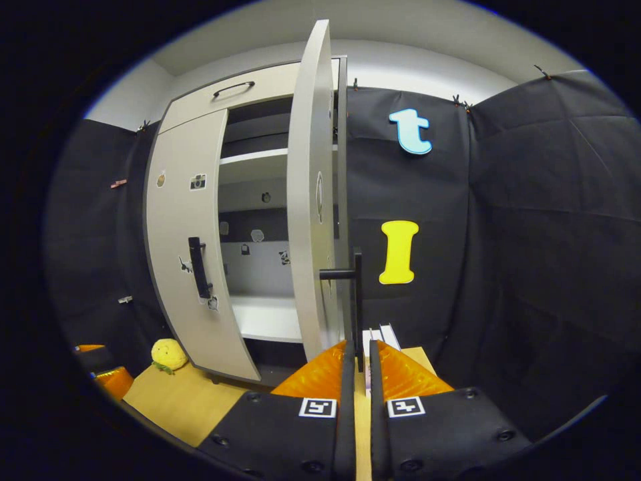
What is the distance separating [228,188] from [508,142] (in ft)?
3.68

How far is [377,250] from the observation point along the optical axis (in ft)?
3.02

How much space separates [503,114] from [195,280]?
1251mm

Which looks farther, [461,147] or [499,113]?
[461,147]

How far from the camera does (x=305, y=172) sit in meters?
0.13

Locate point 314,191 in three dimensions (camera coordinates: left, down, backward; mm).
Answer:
(5, -41, -156)

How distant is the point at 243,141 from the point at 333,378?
0.83m

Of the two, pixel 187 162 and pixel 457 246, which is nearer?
pixel 187 162

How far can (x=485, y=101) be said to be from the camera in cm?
58.8

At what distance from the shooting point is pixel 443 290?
3.013 feet

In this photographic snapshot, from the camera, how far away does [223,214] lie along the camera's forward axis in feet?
2.39

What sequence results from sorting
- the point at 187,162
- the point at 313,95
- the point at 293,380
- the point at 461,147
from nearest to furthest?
1. the point at 293,380
2. the point at 313,95
3. the point at 187,162
4. the point at 461,147

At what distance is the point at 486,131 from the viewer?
644 mm

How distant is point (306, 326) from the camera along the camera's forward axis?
0.481 feet

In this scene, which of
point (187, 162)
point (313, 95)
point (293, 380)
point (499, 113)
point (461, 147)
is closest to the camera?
point (293, 380)

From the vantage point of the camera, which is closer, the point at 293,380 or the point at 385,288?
the point at 293,380

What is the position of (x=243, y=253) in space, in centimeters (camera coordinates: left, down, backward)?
(28.2, 5.1, -74.4)

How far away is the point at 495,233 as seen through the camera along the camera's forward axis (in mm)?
678

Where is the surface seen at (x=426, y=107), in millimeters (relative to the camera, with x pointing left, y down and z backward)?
(-482, -758, -771)

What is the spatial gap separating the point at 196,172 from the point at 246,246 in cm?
38.9

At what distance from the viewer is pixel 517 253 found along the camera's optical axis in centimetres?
55.6

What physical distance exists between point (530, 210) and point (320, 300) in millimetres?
822

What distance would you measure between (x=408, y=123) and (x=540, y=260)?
862 millimetres
